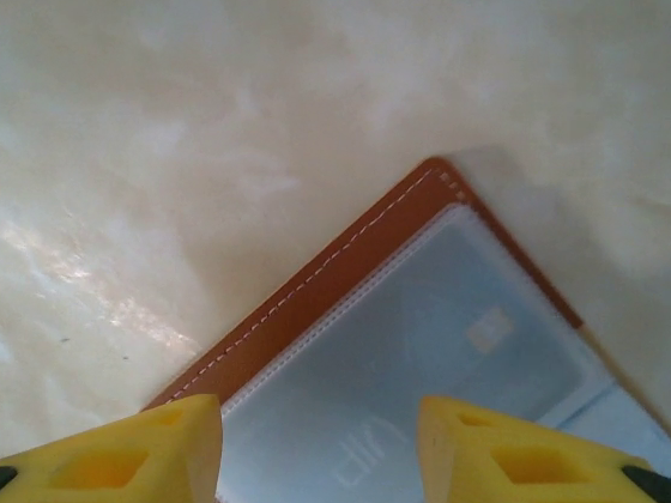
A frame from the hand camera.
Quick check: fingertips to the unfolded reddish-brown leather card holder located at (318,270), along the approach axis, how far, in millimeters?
36 millimeters
